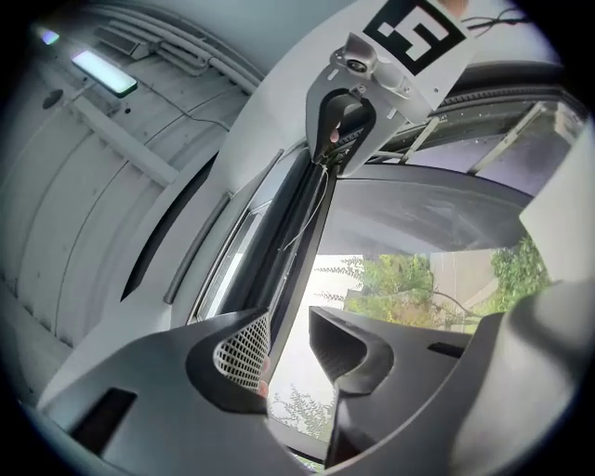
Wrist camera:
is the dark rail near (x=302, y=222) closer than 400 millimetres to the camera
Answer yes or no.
Yes
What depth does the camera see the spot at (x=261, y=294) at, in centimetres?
21.8 centimetres
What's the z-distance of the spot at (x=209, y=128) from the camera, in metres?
1.029 metres
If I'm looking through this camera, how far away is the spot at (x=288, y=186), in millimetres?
315 millimetres
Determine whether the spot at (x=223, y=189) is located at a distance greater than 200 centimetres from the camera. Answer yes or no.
No
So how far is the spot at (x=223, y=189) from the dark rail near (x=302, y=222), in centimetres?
80.4 centimetres
